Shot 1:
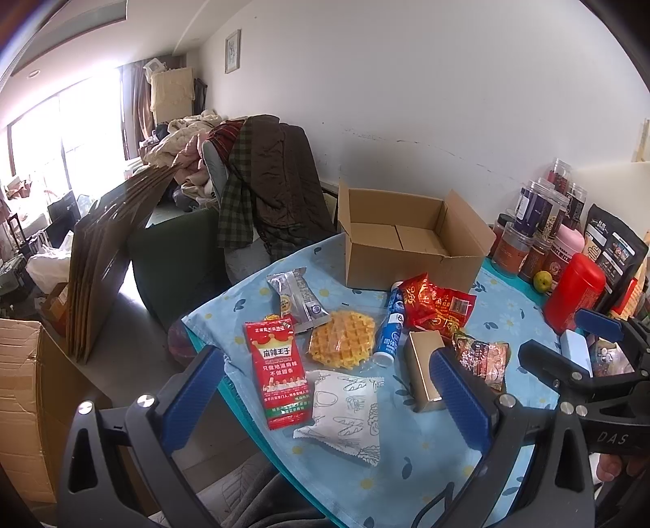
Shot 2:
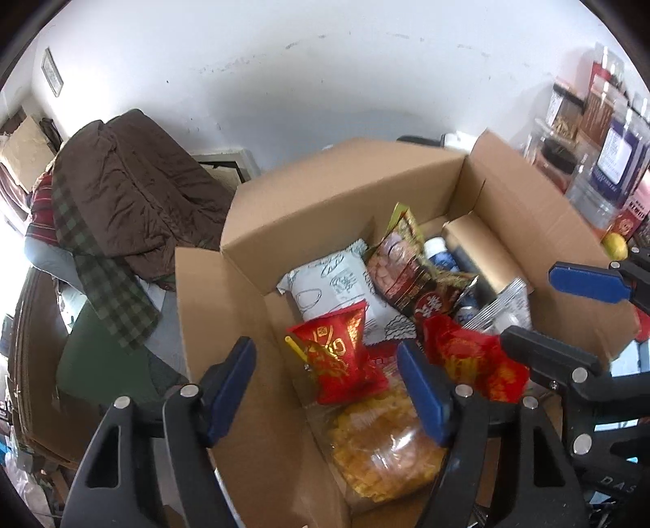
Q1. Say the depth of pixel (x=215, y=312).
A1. about 14.0 cm

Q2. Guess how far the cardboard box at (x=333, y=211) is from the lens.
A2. about 19.3 cm

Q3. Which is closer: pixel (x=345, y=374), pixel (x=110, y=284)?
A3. pixel (x=345, y=374)

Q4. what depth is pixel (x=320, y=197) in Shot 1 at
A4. about 106.1 cm

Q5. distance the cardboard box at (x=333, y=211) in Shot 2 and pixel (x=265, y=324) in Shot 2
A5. about 11.0 cm

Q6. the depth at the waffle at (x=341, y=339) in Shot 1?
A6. about 30.0 cm

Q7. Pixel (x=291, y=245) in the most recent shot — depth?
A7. about 20.2 cm

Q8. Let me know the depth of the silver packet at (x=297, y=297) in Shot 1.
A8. about 33.3 cm

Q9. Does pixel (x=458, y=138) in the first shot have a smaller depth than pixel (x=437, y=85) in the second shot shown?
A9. no

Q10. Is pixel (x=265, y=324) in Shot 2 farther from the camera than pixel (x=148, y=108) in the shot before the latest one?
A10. no

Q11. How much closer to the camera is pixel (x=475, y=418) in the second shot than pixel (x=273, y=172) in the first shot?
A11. 80.0 cm

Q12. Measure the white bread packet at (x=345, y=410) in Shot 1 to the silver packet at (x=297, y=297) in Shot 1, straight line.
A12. about 16.7 cm

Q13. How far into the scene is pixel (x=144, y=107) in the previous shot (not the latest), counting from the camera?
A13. about 187.3 cm

